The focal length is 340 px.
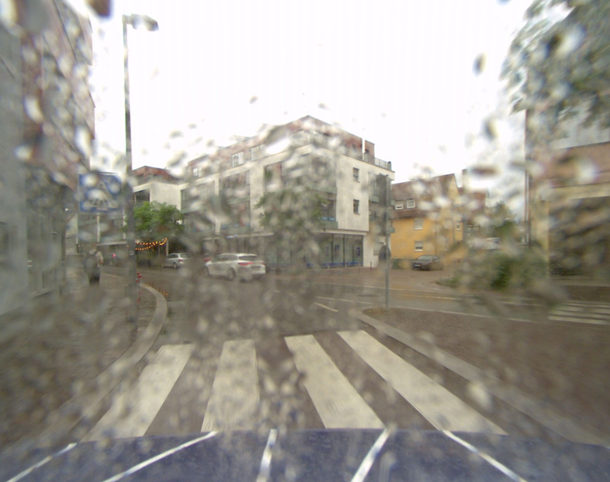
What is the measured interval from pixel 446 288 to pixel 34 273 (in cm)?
1406

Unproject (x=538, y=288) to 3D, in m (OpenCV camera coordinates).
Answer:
(8.02, 1.68, 12.43)

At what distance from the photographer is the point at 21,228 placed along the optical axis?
6.34 meters

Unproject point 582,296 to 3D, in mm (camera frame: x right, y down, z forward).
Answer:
(8533, 1771, 11266)

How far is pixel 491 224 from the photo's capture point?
1987 inches

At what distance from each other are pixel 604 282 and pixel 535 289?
13.6 ft

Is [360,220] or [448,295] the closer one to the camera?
[448,295]

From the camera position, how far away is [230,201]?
33450mm

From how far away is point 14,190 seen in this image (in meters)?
6.14

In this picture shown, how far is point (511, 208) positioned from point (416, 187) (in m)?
14.2

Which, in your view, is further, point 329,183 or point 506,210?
point 506,210

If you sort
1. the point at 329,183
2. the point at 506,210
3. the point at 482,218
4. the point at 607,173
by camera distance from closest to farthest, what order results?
the point at 607,173 → the point at 329,183 → the point at 506,210 → the point at 482,218

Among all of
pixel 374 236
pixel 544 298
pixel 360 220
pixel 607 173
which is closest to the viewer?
pixel 544 298

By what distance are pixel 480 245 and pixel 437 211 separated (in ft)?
79.2

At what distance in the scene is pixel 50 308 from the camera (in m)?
9.09

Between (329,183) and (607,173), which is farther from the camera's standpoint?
(329,183)

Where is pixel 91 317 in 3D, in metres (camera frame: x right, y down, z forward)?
(-5.42, 1.93, 7.92)

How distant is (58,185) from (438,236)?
41065mm

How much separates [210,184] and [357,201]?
52.0 feet

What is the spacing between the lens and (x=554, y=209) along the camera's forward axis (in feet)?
51.2

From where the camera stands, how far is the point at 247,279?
1914 cm

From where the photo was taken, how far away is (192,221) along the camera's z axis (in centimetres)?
4100

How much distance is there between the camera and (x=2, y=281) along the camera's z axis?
534 centimetres
